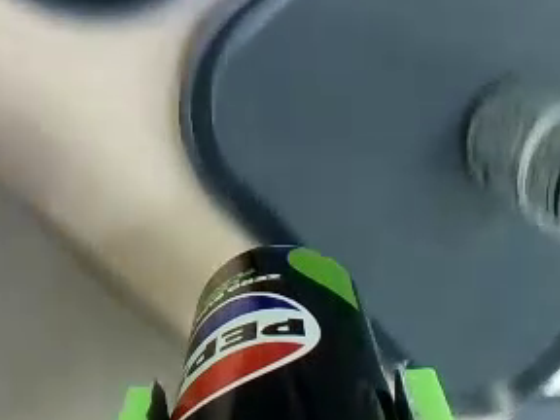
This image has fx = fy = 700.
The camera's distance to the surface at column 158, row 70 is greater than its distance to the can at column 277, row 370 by 16.1 cm.
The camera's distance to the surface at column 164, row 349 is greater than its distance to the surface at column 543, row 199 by 7.0 cm.
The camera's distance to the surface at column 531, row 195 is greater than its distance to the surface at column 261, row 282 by 10.4 cm.
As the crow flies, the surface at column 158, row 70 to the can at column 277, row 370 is 19.0 cm.
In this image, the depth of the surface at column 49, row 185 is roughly 28.8 cm.
